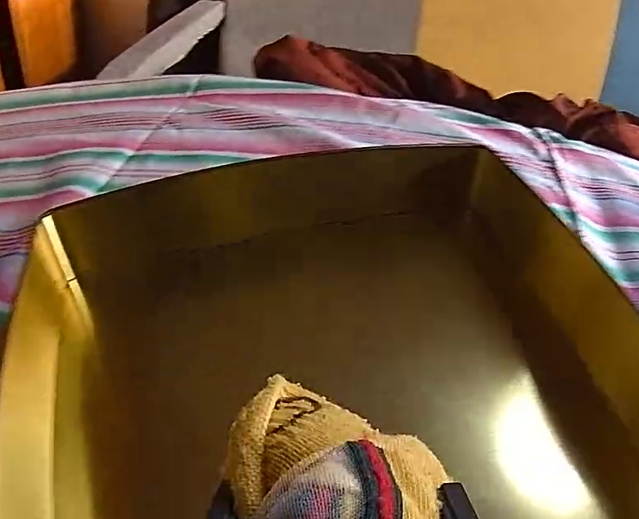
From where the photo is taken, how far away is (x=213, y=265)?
0.289 metres

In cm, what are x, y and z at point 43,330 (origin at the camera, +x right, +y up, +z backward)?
(-14.0, -3.0, -22.6)

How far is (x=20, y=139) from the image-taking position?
0.440m

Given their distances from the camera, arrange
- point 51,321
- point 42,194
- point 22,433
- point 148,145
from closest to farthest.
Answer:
point 22,433, point 51,321, point 42,194, point 148,145

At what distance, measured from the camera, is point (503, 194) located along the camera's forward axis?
295 millimetres

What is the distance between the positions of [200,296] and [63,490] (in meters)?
0.127

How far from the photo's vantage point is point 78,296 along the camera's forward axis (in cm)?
27.1

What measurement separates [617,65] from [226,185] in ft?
3.010

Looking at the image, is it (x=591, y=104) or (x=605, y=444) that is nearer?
(x=605, y=444)

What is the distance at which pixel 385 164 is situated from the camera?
0.989 feet

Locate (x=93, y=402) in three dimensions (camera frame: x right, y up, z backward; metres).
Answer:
(-0.110, -0.065, -0.218)

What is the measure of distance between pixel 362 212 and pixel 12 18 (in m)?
1.004

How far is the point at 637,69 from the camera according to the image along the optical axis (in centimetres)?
82.3

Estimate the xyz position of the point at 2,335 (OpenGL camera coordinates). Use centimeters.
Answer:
(-18.3, -3.5, -24.7)

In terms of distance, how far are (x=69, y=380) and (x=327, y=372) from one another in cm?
13.1

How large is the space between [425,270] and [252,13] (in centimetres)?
82.0

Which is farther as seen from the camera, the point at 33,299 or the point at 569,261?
the point at 569,261

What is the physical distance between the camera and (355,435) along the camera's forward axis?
11.2 centimetres

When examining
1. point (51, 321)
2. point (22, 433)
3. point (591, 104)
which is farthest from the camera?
point (591, 104)

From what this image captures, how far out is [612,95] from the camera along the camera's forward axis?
0.863 m

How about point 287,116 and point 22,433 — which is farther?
point 287,116

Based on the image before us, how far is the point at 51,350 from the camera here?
230 mm

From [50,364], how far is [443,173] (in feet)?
0.832
